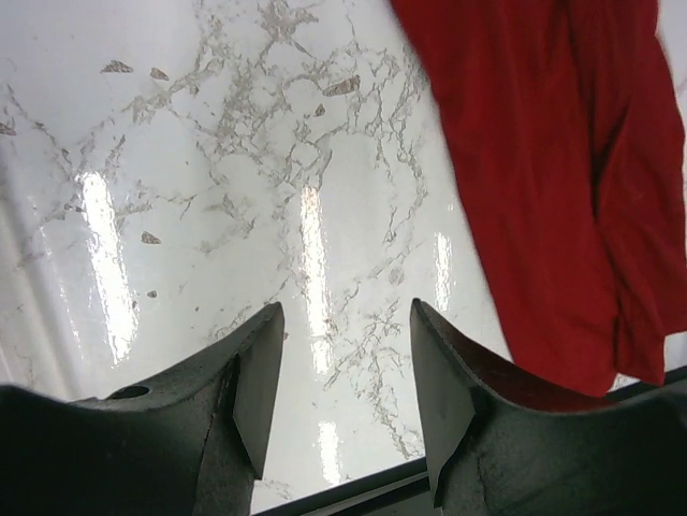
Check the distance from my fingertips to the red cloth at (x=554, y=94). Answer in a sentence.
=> The separation between the fingertips and the red cloth measures 10.6 inches.
